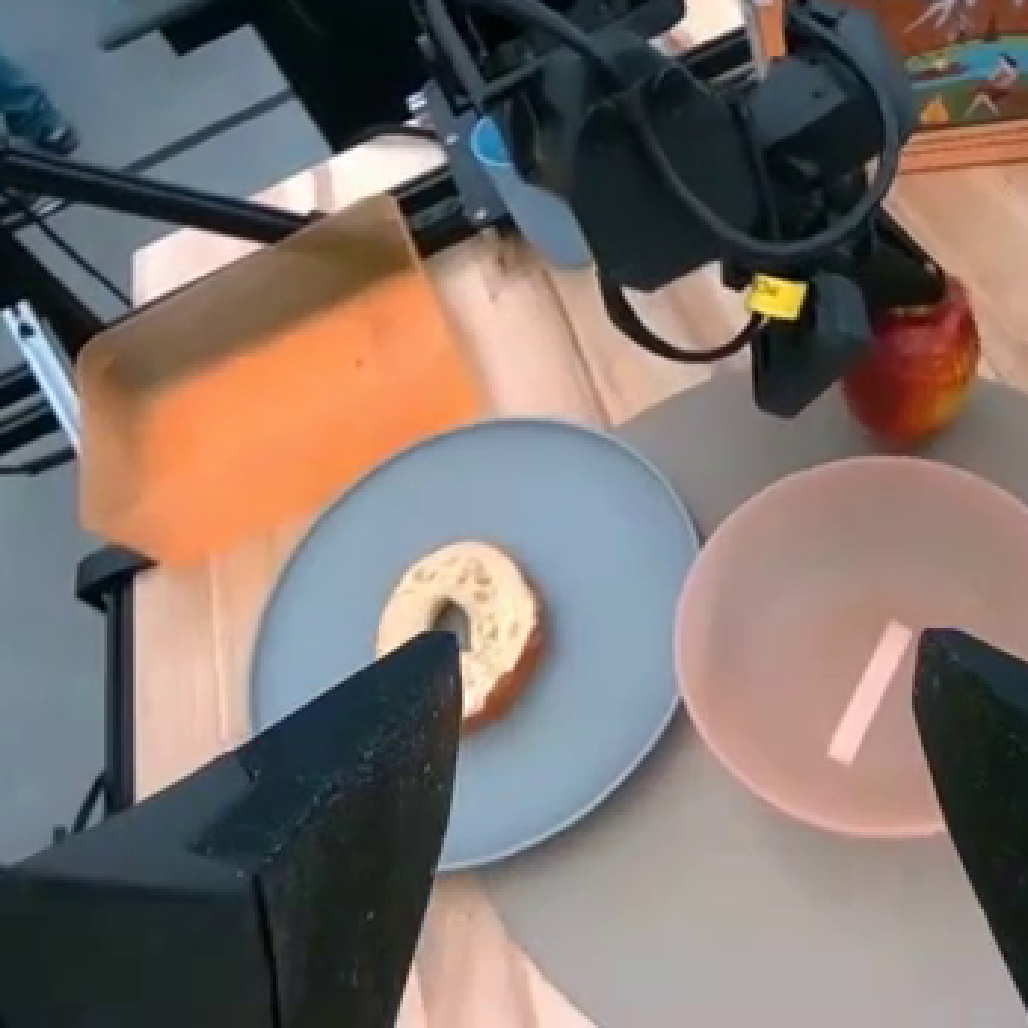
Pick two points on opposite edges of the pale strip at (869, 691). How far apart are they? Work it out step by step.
Actual span ≈ 7.2 cm
Opposite edges: (835, 759), (903, 627)
Span in the image = √((903 − 835)² + (759 − 627)²) = 148 px
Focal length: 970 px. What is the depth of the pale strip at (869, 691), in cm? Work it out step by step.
Depth = focal length × actual span ÷ span in the image = 970 × 7.2 ÷ 148 = 47.2 cm
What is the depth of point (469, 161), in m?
0.741
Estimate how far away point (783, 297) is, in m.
0.360
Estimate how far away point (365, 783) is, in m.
0.075
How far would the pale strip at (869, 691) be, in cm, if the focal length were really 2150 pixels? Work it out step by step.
Depth = focal length × actual span ÷ span in the image = 2150 × 7.2 ÷ 148 = 104.6 cm
